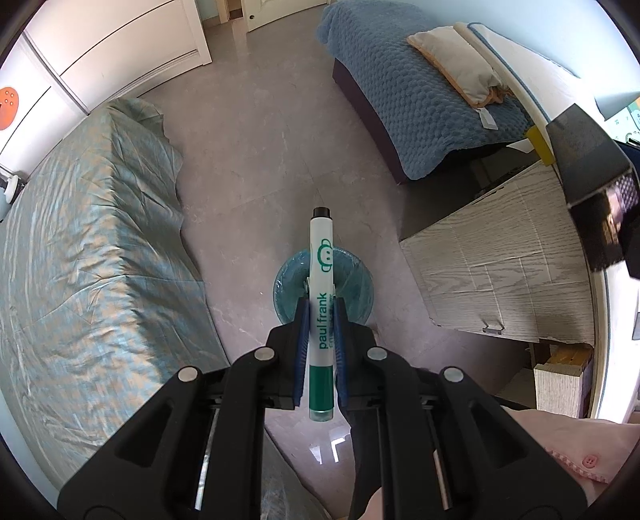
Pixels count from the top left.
1. Depth estimate for the round teal-lined trash bin at (x=355, y=287), please. Reply in plain English.
I'd say 61.8 cm.
2. Report the depth value at point (x=463, y=82). Reply in plain English.
Approximately 46.1 cm.
3. Measure how far the white-and-green marker pen at (x=321, y=316) and the round teal-lined trash bin at (x=355, y=287) are from each other. Reply in plain English.
Looks like 51.4 cm.
4. Using depth, how far is point (x=463, y=82) from point (x=170, y=140)? Reply in plain English.
Around 112.4 cm.
5. Estimate, in the real 3D scene, the distance from point (x=415, y=69) to point (x=300, y=99). Reply in plain English.
My estimate is 59.6 cm.
6. depth from camera for point (x=328, y=280)
Reply in plain English.
Roughly 12.6 cm from the viewpoint.
7. Need to know the nearer one: the white-and-green marker pen at (x=321, y=316) or point (x=415, y=69). Reply in plain English.
The white-and-green marker pen at (x=321, y=316) is nearer.
8. Point (x=300, y=99) is how far from the camera? Reply in plain English.
It's 96.0 cm away.
